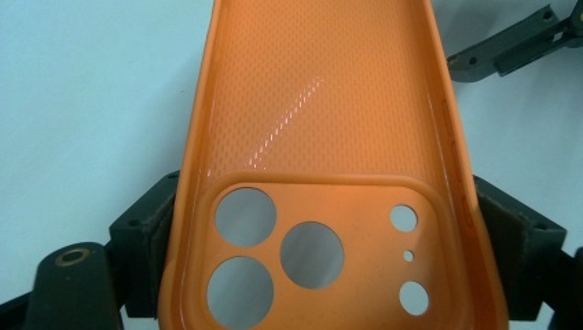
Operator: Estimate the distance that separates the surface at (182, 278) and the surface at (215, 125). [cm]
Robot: My estimate is 4.4 centimeters.
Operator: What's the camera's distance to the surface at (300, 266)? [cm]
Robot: Close to 15.1 centimeters.
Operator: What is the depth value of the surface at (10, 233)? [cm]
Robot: 15.2 centimeters.
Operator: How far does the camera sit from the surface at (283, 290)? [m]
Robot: Its depth is about 0.074 meters.
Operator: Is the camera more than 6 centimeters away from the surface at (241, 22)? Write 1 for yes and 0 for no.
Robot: 1
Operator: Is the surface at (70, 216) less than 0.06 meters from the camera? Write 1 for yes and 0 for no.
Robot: 0
